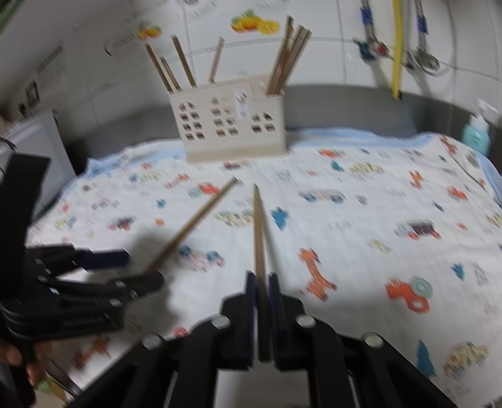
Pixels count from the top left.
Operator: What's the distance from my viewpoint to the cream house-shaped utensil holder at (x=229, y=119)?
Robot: About 0.352 meters.
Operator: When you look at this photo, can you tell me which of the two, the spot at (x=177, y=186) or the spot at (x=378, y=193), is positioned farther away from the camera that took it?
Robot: The spot at (x=177, y=186).
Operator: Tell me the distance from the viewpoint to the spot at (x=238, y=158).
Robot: About 0.389 meters.
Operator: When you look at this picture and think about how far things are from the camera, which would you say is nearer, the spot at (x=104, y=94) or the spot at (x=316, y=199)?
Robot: The spot at (x=316, y=199).
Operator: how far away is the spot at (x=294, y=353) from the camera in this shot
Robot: About 0.061 meters.
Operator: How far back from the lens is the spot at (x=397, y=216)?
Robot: About 0.210 meters.
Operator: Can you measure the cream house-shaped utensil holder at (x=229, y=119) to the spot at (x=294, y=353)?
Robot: About 0.352 meters.
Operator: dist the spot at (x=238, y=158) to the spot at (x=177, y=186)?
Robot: About 0.118 meters.
